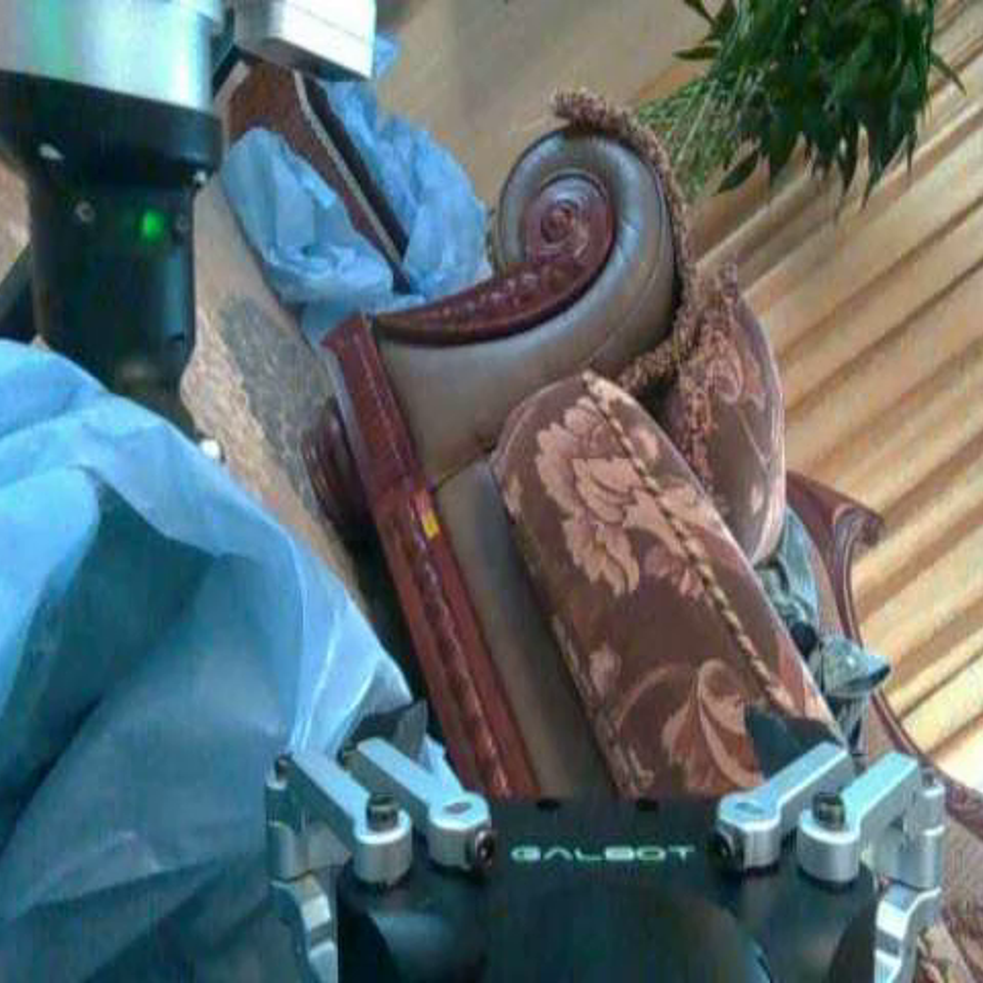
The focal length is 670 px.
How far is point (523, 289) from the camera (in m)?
0.939
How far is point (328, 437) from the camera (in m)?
1.010
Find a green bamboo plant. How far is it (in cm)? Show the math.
Location: (816, 72)
Edge pixels: (658, 99), (926, 99)
Size in the image = 926 - 658 = 268 px
Actual size ~ 75.0 cm
Distance = focal length * actual size / size in the image = 670 * 75.0 / 268 = 187.5 cm
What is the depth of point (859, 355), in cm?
232.4
